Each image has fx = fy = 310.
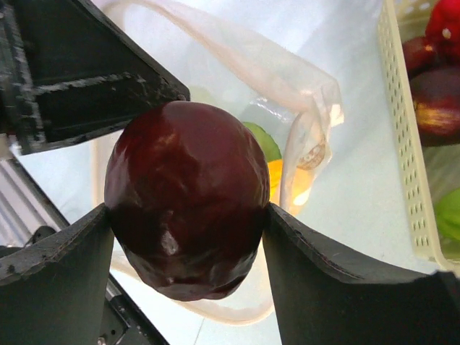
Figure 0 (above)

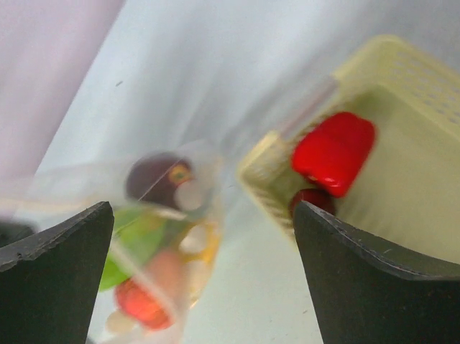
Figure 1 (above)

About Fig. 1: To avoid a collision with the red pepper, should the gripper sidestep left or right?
Left

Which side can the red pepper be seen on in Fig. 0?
Right

